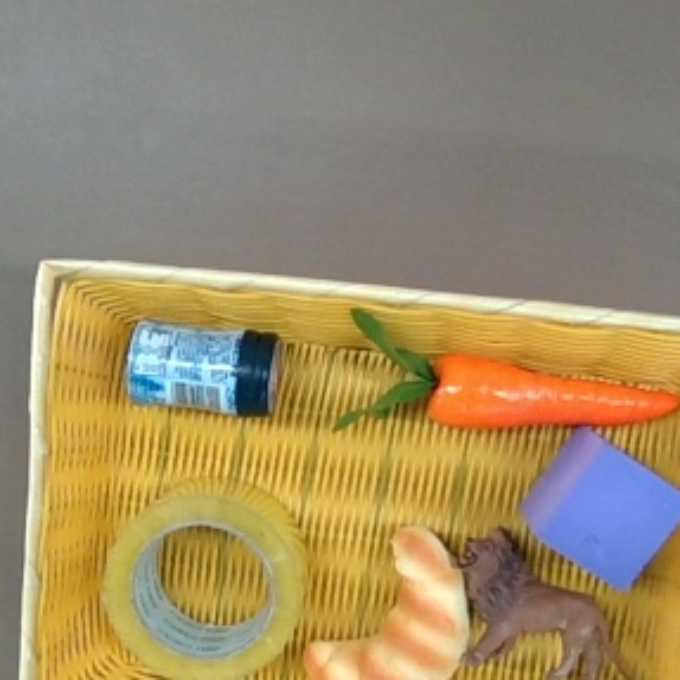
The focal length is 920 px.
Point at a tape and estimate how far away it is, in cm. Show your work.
Location: (181, 648)
Edges: (105, 581), (304, 581)
Size in pixels = 304 - 105 = 199 px
True size ≈ 11.2 cm
Distance = focal length · true size / size in pixels = 920 · 11.2 / 199 = 51.8 cm
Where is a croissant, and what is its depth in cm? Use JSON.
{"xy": [382, 671], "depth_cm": 53.4}
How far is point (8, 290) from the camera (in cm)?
54.7
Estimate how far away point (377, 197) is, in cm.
52.4
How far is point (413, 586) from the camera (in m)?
0.531
